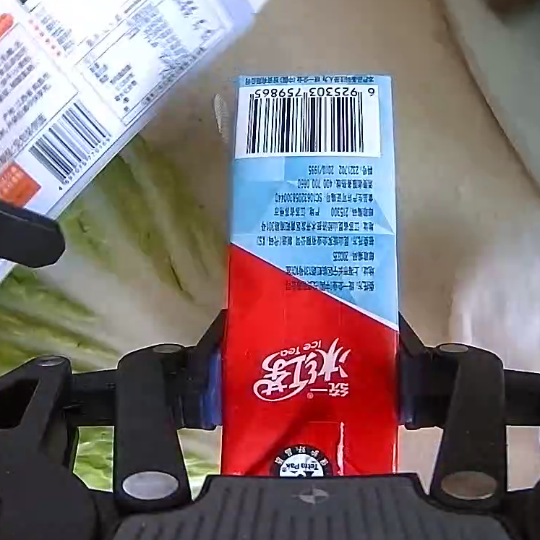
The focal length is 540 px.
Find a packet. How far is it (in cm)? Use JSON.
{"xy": [312, 304], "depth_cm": 10.2}
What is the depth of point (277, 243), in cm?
10.4
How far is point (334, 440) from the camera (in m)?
0.10
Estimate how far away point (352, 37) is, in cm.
22.9
